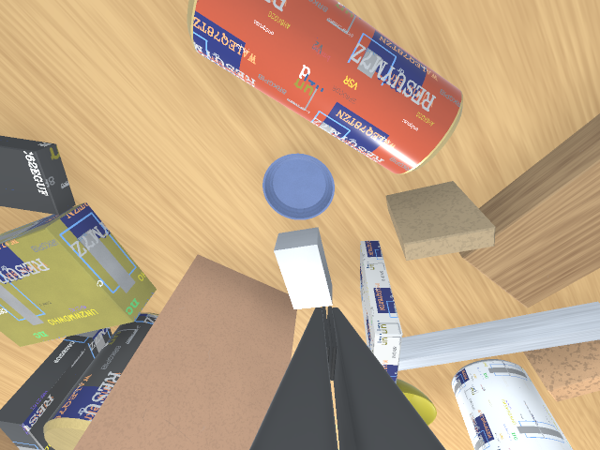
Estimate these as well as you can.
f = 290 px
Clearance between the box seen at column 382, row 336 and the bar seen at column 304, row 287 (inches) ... 1
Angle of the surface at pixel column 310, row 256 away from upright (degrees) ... 90
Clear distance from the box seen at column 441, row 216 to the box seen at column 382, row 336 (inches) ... 1
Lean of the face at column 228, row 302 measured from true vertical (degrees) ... 0
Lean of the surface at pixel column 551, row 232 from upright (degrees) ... 90
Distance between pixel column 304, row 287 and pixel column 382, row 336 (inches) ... 3
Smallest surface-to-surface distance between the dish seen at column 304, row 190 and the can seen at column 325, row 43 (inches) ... 1
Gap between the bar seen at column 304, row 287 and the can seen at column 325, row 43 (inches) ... 3
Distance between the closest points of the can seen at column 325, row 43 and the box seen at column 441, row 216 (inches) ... 1
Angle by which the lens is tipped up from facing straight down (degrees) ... 32
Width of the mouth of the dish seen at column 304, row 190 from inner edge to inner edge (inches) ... 2
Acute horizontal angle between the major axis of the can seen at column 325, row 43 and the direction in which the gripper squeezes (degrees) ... 29
